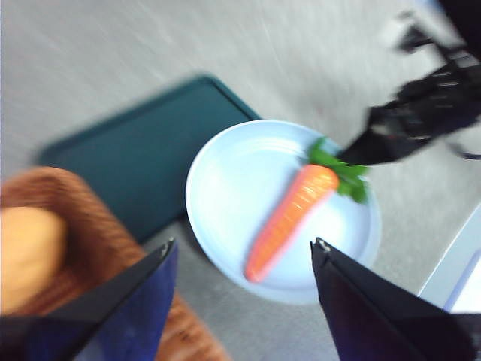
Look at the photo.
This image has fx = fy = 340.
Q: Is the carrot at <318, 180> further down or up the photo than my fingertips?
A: The carrot at <318, 180> is further up in the photo.
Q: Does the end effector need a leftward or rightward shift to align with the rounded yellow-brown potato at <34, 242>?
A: That's left.
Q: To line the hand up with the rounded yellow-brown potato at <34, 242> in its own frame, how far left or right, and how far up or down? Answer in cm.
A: Move the gripper 17.2 centimetres left and 7.3 centimetres down.
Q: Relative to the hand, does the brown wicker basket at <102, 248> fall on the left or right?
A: Should be left.
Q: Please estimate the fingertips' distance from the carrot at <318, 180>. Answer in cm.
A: Roughly 26.4 centimetres.
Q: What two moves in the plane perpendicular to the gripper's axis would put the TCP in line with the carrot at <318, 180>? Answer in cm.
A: Aligning the claw with the carrot at <318, 180> in the end effector's frame takes 8.1 centimetres right and 6.1 centimetres down.
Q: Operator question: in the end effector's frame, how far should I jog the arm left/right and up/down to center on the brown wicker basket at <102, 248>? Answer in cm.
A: Aligning the claw with the brown wicker basket at <102, 248> in the end effector's frame takes 12.8 centimetres left and 9.2 centimetres down.
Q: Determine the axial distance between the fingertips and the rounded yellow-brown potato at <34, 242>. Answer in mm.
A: Approx. 128 millimetres.
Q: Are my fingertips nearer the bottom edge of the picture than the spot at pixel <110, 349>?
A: No.
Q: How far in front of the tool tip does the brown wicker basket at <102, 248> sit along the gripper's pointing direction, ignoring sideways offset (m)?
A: 0.151 metres from the fingertips.
